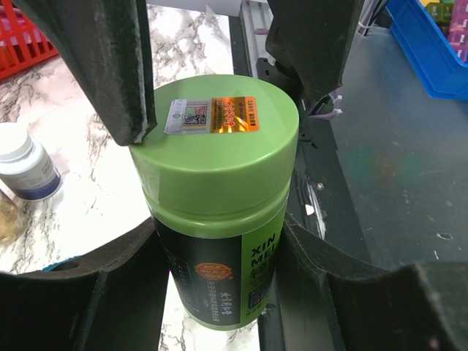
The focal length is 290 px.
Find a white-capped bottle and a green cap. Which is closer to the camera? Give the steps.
White-capped bottle: at (28, 172), depth ≈ 28.8 cm
Green cap: at (208, 173), depth ≈ 6.4 cm
Depths: 6.4 < 28.8
Closer: green cap
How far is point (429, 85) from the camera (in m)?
0.599
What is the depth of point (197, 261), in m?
0.093
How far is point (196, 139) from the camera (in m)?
0.070
